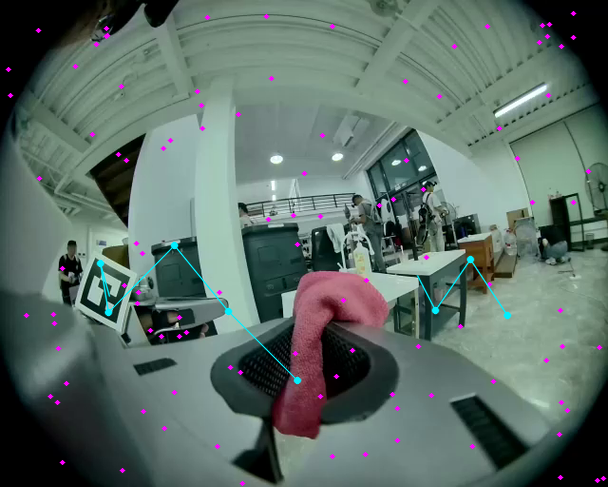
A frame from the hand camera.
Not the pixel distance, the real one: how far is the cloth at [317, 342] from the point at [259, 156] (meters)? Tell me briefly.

It comes to 6.79 meters.

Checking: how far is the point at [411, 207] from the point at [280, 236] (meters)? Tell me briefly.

5.85 meters or so.

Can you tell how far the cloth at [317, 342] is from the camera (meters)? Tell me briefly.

I'd say 0.09 meters.

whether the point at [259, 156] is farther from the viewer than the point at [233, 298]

yes

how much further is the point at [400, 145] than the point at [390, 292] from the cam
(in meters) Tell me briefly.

Just about 3.73 meters.

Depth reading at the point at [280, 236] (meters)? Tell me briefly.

1.17 meters from the camera.

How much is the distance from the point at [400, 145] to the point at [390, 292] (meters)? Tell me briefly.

Around 6.48 meters.

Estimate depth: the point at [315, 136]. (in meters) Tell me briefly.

It's roughly 4.90 meters from the lens.

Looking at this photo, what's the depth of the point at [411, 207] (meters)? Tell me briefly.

Somewhere near 4.84 meters.

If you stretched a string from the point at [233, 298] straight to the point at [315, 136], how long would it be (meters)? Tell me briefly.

approx 6.32 meters

